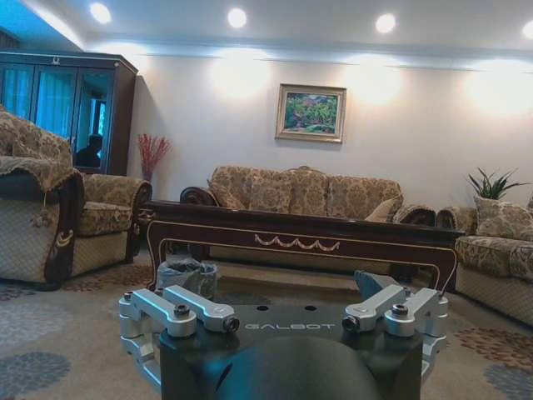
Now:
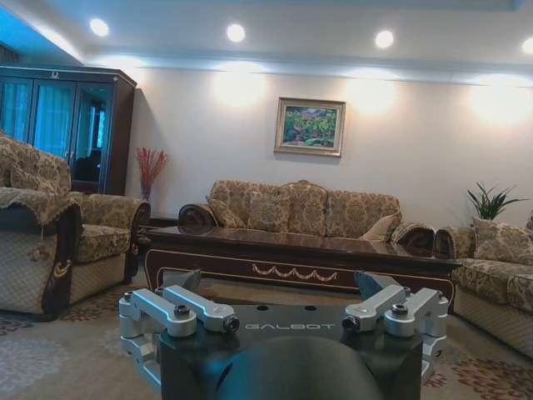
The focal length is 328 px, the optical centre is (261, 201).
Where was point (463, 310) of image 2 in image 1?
[465, 286]
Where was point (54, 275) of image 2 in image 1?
[57, 244]
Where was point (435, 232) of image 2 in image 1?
[436, 213]
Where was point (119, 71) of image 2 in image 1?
[120, 56]
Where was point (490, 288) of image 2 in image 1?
[493, 262]
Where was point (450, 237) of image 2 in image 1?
[451, 216]
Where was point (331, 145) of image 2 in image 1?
[332, 131]
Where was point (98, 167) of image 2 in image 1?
[99, 154]
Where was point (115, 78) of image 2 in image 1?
[116, 64]
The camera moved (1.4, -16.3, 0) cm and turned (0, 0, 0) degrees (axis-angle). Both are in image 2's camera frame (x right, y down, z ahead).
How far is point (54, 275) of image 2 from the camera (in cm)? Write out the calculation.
Same point in image 1: (57, 244)
Lens distortion: small
Corrected for the turn = (57, 244) rotated by (0, 0, 0) degrees = (57, 244)
Disparity in y = 244 - 275 = -31 px
Pixels from centre = 244 - 201 = 43 px
Depth = (focal length * move down - pixels from centre * move ahead) / disparity = (328 * (-16.3) - 43 * 0) / (-31) = (-5346.4 - 0) / (-31) = -5346.4 / (-31) = 172.5 cm
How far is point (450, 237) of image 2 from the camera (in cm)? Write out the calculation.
Same point in image 1: (451, 216)
Lens distortion: small
Corrected for the turn = (451, 216) rotated by (0, 0, 0) degrees = (451, 216)
Disparity in y = 216 - 237 = -21 px
Pixels from centre = 216 - 201 = 15 px
Depth = (focal length * move down - pixels from centre * move ahead) / disparity = (328 * (-16.3) - 15 * 0) / (-21) = (-5346.4 - 0) / (-21) = -5346.4 / (-21) = 254.6 cm
